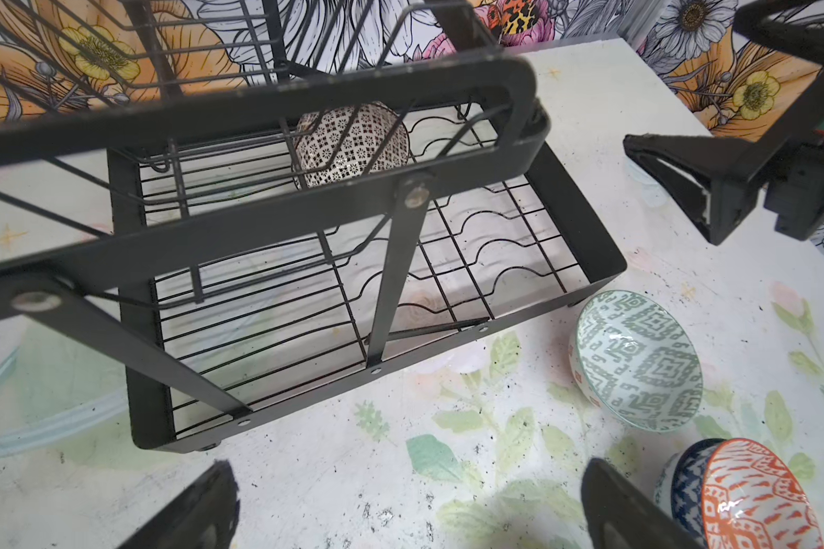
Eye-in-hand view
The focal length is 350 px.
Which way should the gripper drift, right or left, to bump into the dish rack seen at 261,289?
left
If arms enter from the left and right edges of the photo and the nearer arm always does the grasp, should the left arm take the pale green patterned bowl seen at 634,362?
no
